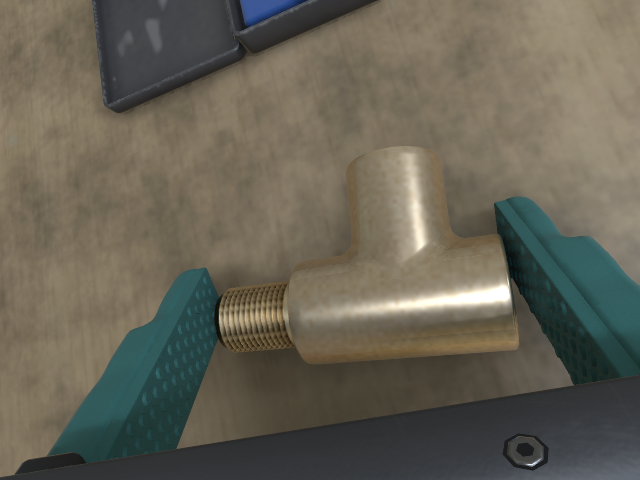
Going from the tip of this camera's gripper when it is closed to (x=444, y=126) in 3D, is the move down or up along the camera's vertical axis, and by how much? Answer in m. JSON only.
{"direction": "up", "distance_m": 0.049}

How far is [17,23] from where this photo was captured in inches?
10.51

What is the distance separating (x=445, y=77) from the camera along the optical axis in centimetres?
18.0

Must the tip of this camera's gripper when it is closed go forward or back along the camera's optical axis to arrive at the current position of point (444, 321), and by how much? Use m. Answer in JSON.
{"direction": "back", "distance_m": 0.029}

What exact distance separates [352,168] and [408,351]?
0.056m

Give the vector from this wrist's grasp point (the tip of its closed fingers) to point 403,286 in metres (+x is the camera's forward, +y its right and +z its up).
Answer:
(-0.025, 0.012, -0.005)

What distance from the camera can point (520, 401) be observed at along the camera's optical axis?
2.37 inches

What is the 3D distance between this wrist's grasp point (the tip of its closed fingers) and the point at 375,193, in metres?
0.026

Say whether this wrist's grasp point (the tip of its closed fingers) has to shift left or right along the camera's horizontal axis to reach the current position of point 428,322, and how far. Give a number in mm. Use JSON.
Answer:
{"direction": "right", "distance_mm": 18}

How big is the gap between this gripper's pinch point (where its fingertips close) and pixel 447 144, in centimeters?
6.0

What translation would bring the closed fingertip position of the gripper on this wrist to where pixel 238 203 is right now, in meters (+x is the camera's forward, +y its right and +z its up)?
(0.046, -0.043, 0.022)

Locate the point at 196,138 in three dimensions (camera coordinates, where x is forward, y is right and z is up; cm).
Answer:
(21.2, -5.4, 4.5)

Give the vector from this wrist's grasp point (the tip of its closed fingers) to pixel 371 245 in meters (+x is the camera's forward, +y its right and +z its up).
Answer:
(-0.017, 0.005, 0.006)

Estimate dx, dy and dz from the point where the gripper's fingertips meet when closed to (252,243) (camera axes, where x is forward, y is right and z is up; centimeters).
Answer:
(4.1, -3.7, 0.6)

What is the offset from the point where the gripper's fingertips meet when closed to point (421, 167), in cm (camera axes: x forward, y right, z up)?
(-1.4, 1.9, 2.8)

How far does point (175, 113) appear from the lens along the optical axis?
0.717 feet

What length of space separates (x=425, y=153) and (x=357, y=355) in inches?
2.41

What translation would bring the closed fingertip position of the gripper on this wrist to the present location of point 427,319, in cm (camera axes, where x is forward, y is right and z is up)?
(-2.8, 1.8, -1.3)

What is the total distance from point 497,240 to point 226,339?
0.278 feet

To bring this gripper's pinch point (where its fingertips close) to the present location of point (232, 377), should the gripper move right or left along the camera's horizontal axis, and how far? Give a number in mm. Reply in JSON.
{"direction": "left", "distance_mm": 43}
